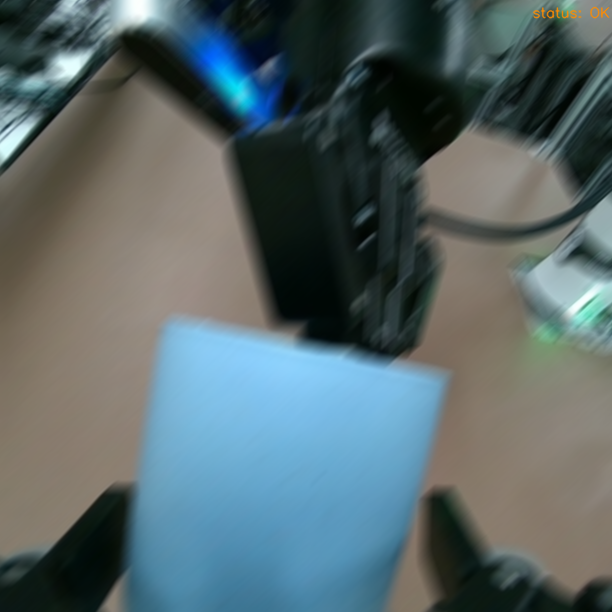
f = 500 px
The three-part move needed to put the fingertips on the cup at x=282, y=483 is 0cm right, 2cm up and 4cm back.
